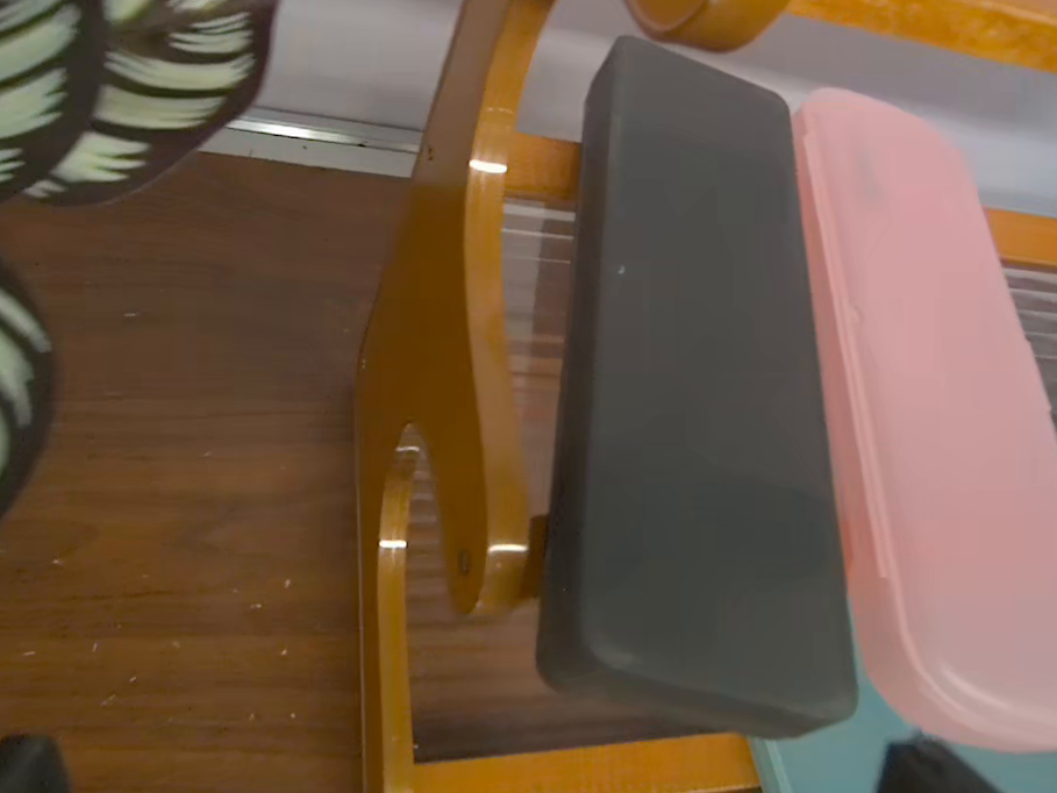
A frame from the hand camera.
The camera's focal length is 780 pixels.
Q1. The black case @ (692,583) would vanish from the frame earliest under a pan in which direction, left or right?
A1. Left

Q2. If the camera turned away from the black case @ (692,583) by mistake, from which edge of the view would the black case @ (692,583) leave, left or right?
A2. Right

